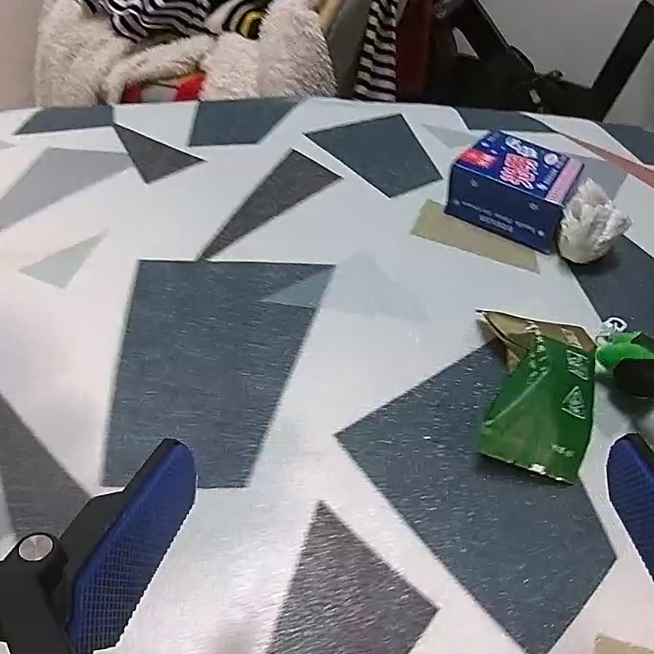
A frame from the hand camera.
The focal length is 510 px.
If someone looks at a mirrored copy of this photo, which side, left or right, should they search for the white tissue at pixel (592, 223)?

left

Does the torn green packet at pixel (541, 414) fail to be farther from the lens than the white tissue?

yes

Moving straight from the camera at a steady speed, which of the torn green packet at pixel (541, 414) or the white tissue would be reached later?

the white tissue

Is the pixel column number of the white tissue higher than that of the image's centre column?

yes

